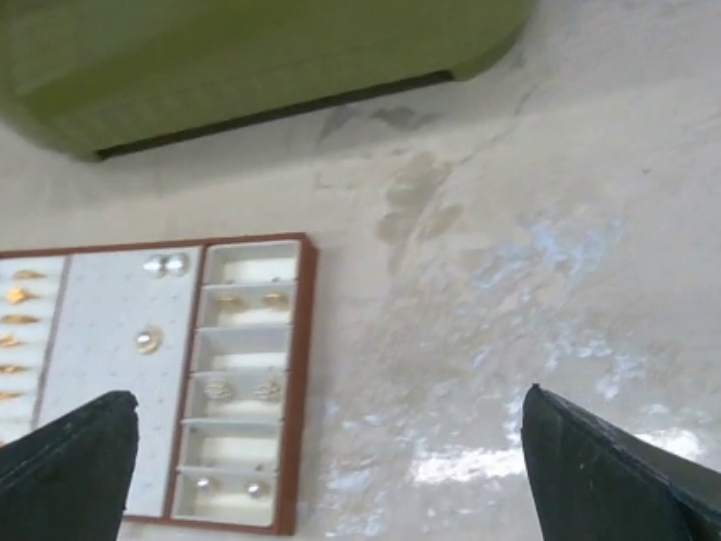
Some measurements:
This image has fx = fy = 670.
**Question:** The spot at (455,12) from the spot at (491,41), distance in metres?
**Answer:** 0.035 m

**Question:** farther from camera: the spot at (133,204) or the spot at (455,12)?
**Answer:** the spot at (133,204)

**Question:** What's the camera's distance to the spot at (458,377) in metres?
**Answer:** 0.332 m

**Question:** Depth reading at the spot at (491,41) in metres?
**Answer:** 0.368 m

**Question:** Give the depth of the spot at (518,514) relative to the camera. [metres]
**Answer:** 0.300 m

**Question:** How far away from the viewer does the spot at (436,11) sit in metres?
**Answer:** 0.340 m

**Question:** Depth to the spot at (318,363), please. [metres]
**Answer:** 0.354 m

